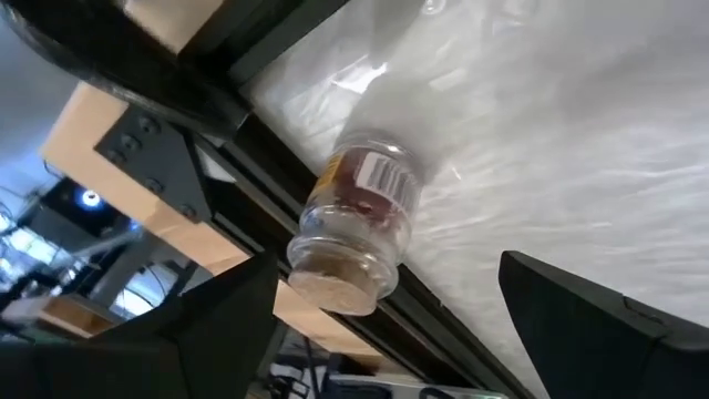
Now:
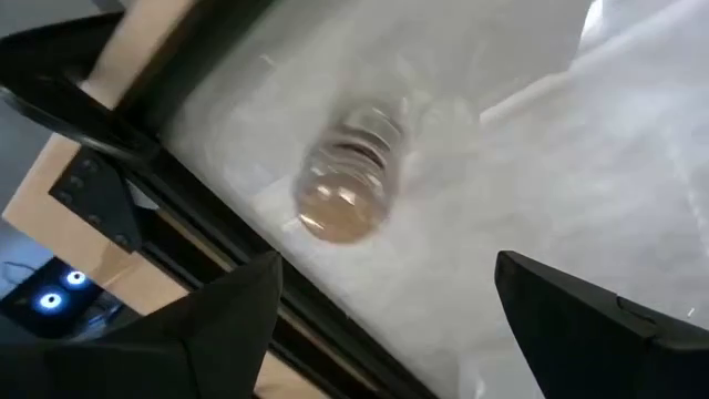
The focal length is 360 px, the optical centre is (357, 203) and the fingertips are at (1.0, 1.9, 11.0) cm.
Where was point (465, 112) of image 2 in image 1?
out of view
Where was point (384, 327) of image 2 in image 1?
[479, 315]
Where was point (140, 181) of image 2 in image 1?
[214, 150]
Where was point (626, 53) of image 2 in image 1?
out of view
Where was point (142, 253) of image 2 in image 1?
[210, 223]
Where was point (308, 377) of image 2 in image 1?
[382, 349]
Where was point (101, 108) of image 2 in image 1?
[160, 50]
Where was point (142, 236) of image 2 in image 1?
[211, 208]
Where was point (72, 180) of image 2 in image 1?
[123, 139]
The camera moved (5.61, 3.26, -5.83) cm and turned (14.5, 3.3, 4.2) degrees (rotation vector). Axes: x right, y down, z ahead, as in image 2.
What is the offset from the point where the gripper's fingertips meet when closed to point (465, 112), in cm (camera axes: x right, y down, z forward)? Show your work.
Same point in image 1: out of view, so can't triangulate
Estimated depth ≈ 16.7 cm
Right of the camera = (x − centre x) × depth ÷ focal length = (465 − 357) × 16.7 ÷ 360 = 5.0 cm
Down from the camera = (y − centre y) × depth ÷ focal length = (112 − 203) × 16.7 ÷ 360 = -4.2 cm
Offset = (right, down, depth) − fingertips = (5.0, -4.2, 16.7) − (1.0, 1.9, 11.0) = (4.0, -6.1, 5.7) cm
Between the fingers? no
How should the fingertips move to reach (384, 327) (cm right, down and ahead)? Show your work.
Same point in image 1: (479, 315)
Lens distortion: small
Without the rotation = (479, 315) rotated by (-14.5, -3.3, -4.2) degrees = (481, 412)
Parallax in x = 481 − 384 = 97 px
Pixels from centre = 481 − 357 = 124 px
Depth = (focal length × move right − pixels from centre × move ahead) ÷ parallax = (360 × 5.61 − 124 × (-5.83)) ÷ 97 = (2019.6 − (-722.92)) ÷ 97 = 2742.52 ÷ 97 = 28.3 cm
Right of the camera = (x − centre x) × depth ÷ focal length = (384 − 357) × 28.3 ÷ 360 = 2.1 cm
Down from the camera = (y − centre y) × depth ÷ focal length = (327 − 203) × 28.3 ÷ 360 = 9.7 cm
Offset = (right, down, depth) − fingertips = (2.1, 9.7, 28.3) − (1.0, 1.9, 11.0) = (1.1, 7.8, 17.3) cm
Between the fingers? no
